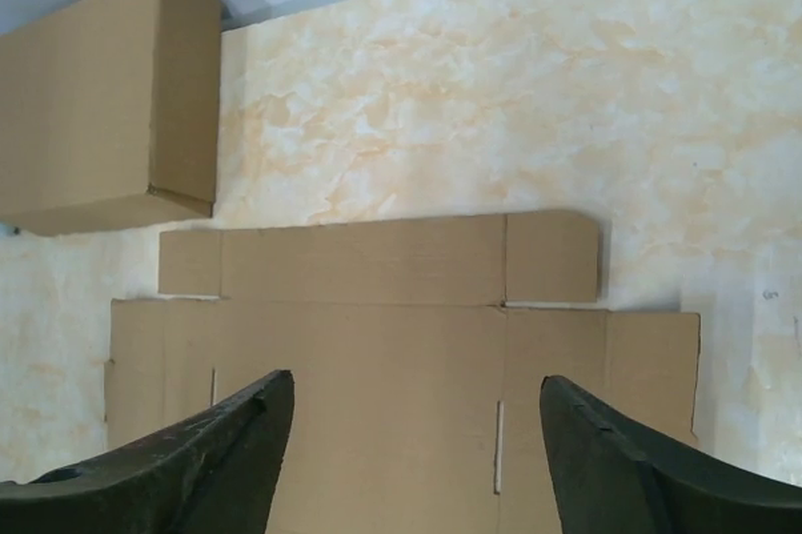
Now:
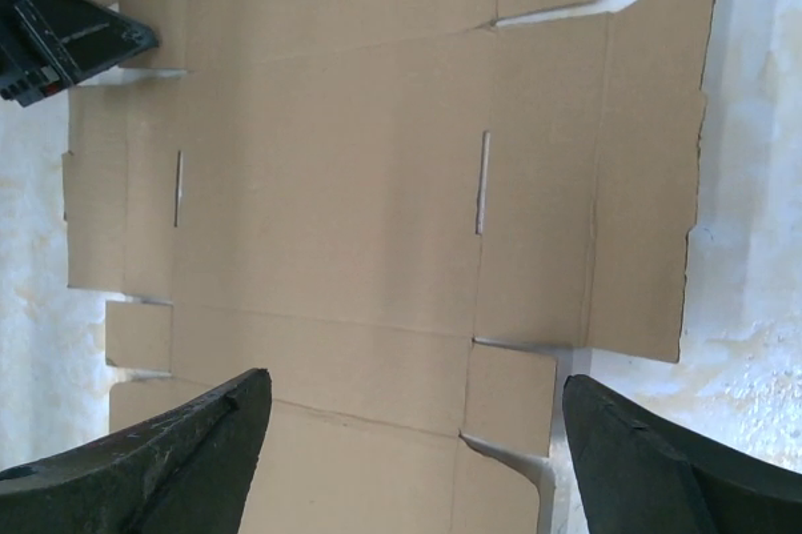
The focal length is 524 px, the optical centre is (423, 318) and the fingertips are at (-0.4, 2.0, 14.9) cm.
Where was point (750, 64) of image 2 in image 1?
[735, 375]
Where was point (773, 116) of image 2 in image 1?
[758, 425]
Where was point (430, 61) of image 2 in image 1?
[445, 328]
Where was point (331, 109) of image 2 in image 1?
[354, 355]
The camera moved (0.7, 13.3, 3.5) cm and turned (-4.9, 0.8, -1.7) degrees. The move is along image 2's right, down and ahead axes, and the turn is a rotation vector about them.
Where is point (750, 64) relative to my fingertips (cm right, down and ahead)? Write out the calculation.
Match in image 1: (735, 375)
Lens distortion: small
Without the rotation = (735, 375) rotated by (4.9, -0.8, 1.7) degrees = (722, 339)
Shift in y = 339 - 64 = 275 px
Pixels from centre = 339 - 318 = 21 px
Depth = (focal length × move down - pixels from centre × move ahead) / shift = (524 × 13.3 - 21 × 3.5) / 275 = (6969.2 - 73.5) / 275 = 6895.7 / 275 = 25.1 cm
Right of the camera ≈ 15.9 cm
Down from the camera ≈ -12.4 cm
From the fingertips = (right, down, depth) - fingertips = (15.9, -12.4, 25.1) - (-0.4, 2.0, 14.9) = (16.3, -14.4, 10.2) cm
Between the fingers? no
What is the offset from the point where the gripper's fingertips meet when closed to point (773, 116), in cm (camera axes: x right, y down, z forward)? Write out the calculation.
Match in image 1: (758, 425)
Lens distortion: small
Without the rotation = (758, 425) rotated by (4.9, -0.8, 1.7) degrees = (741, 388)
Shift in y = 388 - 116 = 272 px
Pixels from centre = 388 - 318 = 70 px
Depth = (focal length × move down - pixels from centre × move ahead) / shift = (524 × 13.3 - 70 × 3.5) / 272 = (6969.2 - 245) / 272 = 6724.2 / 272 = 24.7 cm
Right of the camera ≈ 16.7 cm
Down from the camera ≈ -9.7 cm
From the fingertips = (right, down, depth) - fingertips = (16.7, -9.7, 24.7) - (-0.4, 2.0, 14.9) = (17.1, -11.7, 9.8) cm
Between the fingers? no
